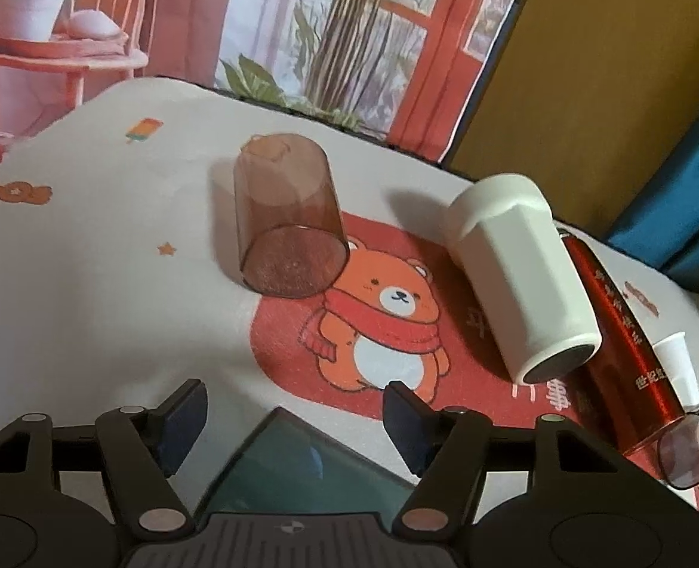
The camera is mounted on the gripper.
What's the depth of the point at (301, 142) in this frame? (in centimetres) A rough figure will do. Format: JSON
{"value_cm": 29}
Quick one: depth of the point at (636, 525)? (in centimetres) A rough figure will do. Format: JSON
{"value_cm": 5}
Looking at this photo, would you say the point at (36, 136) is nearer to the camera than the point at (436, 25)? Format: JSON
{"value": true}
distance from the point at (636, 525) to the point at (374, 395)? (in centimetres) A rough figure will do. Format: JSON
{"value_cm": 20}
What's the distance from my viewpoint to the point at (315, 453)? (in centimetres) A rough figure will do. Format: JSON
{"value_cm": 21}
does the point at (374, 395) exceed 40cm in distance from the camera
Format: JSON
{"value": false}
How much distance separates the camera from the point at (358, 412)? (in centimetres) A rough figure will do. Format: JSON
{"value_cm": 24}
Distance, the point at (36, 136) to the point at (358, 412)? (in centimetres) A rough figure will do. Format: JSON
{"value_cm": 35}
